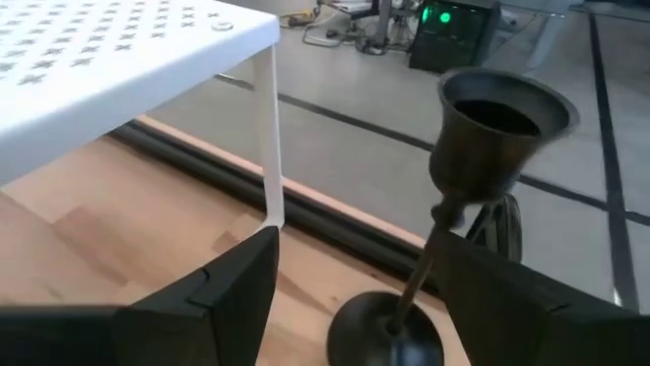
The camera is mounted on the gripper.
Relative to the gripper's current aim, how far over and up or down is the black candle holder located at x=462, y=193 in cm?
Answer:
right 2.7 centimeters; up 2.2 centimeters
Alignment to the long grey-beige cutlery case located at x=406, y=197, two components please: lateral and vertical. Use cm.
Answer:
The camera can't see the long grey-beige cutlery case from here.
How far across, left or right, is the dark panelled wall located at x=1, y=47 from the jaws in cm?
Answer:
I can't answer that: there isn't a dark panelled wall in the photo.
